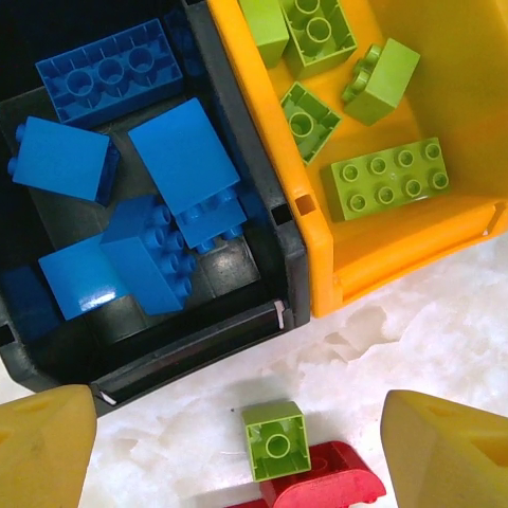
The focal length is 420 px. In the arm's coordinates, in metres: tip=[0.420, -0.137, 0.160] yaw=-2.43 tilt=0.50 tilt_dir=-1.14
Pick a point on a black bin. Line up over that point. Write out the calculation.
Black bin: pixel (169, 355)
Where the gripper would land: (206, 336)
Gap right in the image: about -0.016 m
Gap up in the image: about -0.008 m
Image right, in the arm's axes = (cos(yaw), sin(yaw)) = (cos(-2.43), sin(-2.43)) = (-0.757, -0.653)
Image up, in the arm's axes = (-sin(yaw), cos(yaw)) = (0.653, -0.757)
Move = gap right * image right + gap up * image up = -0.016 * (-0.757, -0.653) + (-0.008) * (0.653, -0.757) = (0.007, 0.017) m
Target = tip + move = (0.420, -0.137) + (0.007, 0.017) = (0.427, -0.120) m
Distance to move = sqrt(0.007^2 + 0.017^2) = 0.018 m
Already lined up (within 0.02 m)? 0.018 < 0.02, so yes
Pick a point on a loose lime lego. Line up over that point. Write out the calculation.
Loose lime lego: pixel (276, 438)
Where the gripper would land: (206, 336)
Gap right in the image: about 0.041 m
Gap up in the image: about -0.060 m
Image right, in the arm's axes = (cos(yaw), sin(yaw)) = (cos(-2.43), sin(-2.43)) = (-0.757, -0.653)
Image up, in the arm's axes = (-sin(yaw), cos(yaw)) = (0.653, -0.757)
Move = gap right * image right + gap up * image up = 0.041 * (-0.757, -0.653) + (-0.060) * (0.653, -0.757) = (-0.070, 0.019) m
Target = tip + move = (0.420, -0.137) + (-0.070, 0.019) = (0.350, -0.118) m
Distance to move = sqrt((-0.070)^2 + 0.019^2) = 0.073 m
Already lined up (within 0.02 m)? 0.073 >= 0.02, so no
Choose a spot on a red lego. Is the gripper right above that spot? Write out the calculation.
Red lego: pixel (322, 482)
Where the gripper would land: (206, 336)
Gap right in the image: about 0.062 m
Gap up in the image: about -0.078 m
Image right, in the arm's axes = (cos(yaw), sin(yaw)) = (cos(-2.43), sin(-2.43)) = (-0.757, -0.653)
Image up, in the arm's axes = (-sin(yaw), cos(yaw)) = (0.653, -0.757)
Move = gap right * image right + gap up * image up = 0.062 * (-0.757, -0.653) + (-0.078) * (0.653, -0.757) = (-0.098, 0.019) m
Target = tip + move = (0.420, -0.137) + (-0.098, 0.019) = (0.322, -0.118) m
Distance to move = sqrt((-0.098)^2 + 0.019^2) = 0.100 m
Lined up (within 0.02 m)? 0.100 >= 0.02, so no
